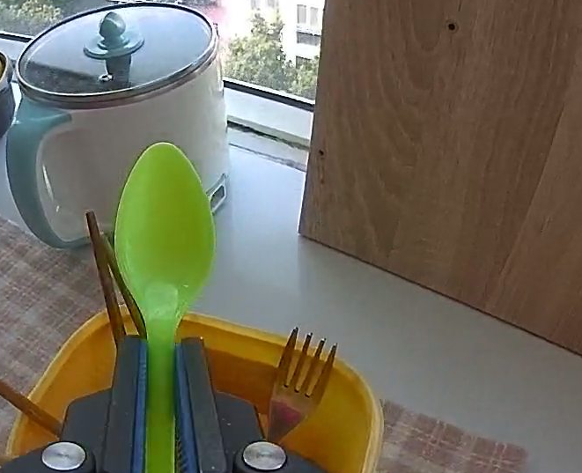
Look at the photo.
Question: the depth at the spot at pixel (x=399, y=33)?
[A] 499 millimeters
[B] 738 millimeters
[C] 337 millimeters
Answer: C

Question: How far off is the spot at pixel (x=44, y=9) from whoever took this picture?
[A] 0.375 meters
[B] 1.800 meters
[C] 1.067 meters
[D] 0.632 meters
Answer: D

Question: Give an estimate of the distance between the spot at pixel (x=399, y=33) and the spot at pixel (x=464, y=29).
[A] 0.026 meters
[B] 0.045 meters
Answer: B

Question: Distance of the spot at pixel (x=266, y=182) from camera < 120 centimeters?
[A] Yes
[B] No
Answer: A

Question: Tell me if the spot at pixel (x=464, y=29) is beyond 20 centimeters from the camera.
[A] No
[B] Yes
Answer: B

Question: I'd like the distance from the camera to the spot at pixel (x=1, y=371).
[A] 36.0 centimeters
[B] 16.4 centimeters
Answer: A

